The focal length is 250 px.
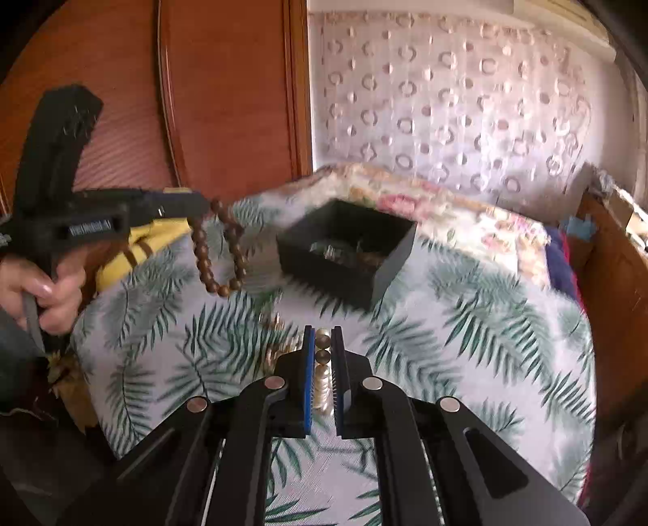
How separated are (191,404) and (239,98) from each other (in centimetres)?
118.3

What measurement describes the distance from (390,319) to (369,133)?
2.087 m

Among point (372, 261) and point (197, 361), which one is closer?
point (197, 361)

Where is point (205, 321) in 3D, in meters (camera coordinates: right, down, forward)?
(-0.135, 0.056, 0.261)

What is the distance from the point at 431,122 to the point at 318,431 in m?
2.079

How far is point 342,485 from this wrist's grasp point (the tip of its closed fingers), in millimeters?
122

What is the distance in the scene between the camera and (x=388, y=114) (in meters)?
1.694

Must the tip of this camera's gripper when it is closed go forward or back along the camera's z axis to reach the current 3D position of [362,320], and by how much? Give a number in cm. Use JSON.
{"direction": "forward", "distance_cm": 12.6}

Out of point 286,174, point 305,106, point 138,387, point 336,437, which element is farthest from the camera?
point 305,106

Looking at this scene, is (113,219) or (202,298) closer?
(113,219)

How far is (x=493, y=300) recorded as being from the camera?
10.21 inches

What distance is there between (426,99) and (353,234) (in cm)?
184.8

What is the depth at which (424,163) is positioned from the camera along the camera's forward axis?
1794 mm

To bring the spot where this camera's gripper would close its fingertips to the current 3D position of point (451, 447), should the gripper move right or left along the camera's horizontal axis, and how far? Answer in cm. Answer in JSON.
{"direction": "right", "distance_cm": 3.5}

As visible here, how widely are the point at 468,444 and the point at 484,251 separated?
960 mm

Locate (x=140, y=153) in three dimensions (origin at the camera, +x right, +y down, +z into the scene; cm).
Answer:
(-64.9, -42.6, 63.3)

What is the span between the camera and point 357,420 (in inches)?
2.71

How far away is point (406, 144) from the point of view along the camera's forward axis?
1779 mm

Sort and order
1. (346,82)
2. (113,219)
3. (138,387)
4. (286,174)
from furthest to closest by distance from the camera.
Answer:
(346,82) → (286,174) → (138,387) → (113,219)

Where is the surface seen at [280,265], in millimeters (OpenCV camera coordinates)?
(-57, -11, 331)

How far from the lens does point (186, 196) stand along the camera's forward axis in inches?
6.25

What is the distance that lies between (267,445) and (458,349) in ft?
0.732

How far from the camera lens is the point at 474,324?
236 mm

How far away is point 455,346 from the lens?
220 mm

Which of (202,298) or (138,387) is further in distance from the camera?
(202,298)

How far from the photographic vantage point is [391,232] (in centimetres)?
32.1

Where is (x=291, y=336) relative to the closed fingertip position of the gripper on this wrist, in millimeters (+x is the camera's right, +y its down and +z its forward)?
(-32, 27, 115)
